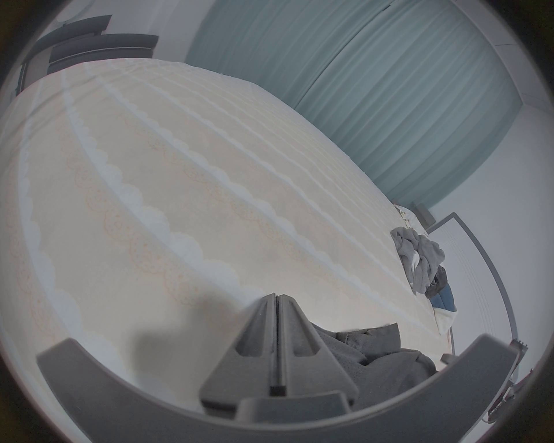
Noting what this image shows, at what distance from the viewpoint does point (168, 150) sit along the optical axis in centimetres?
11.8

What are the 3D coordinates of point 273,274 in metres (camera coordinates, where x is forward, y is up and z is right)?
(0.111, -0.041, -0.002)

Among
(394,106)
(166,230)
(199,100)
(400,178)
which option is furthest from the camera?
(400,178)

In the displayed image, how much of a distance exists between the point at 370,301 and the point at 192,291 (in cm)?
20.2

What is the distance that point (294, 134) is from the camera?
400 mm

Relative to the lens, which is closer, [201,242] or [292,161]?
[201,242]

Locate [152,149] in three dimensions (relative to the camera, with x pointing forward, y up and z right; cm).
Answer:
(10.8, 6.9, -11.7)

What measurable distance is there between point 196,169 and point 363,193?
0.53m

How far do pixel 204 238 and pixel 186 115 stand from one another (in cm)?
19.3

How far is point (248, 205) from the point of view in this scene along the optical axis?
0.14m

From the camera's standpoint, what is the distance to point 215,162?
0.476ft

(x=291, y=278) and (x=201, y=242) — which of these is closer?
(x=201, y=242)

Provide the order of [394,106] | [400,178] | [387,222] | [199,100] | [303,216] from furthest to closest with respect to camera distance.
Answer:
[400,178]
[394,106]
[387,222]
[199,100]
[303,216]

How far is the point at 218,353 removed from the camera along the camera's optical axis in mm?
62

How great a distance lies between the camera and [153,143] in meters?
0.11

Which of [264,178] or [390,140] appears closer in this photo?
[264,178]

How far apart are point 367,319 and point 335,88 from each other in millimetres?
1519

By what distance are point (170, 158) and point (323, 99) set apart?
1436 mm

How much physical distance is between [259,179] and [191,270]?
12.4cm

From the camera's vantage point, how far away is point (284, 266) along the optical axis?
0.12m

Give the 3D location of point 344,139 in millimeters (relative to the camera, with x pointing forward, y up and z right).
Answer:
(1165, 732, 610)

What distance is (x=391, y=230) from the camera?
44.1 cm

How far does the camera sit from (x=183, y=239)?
88 millimetres
